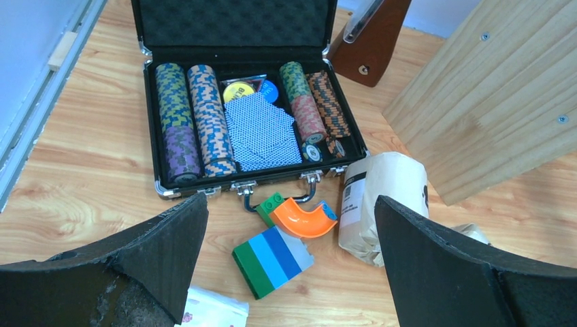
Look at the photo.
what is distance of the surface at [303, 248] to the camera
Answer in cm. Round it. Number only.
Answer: 36
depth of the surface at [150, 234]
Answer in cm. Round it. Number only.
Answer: 9
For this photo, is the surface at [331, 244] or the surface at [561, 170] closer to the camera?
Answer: surface at [331, 244]
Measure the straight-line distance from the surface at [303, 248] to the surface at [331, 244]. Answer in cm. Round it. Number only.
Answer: 6
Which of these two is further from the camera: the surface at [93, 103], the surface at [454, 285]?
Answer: surface at [93, 103]
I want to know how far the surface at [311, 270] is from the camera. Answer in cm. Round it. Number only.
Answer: 38
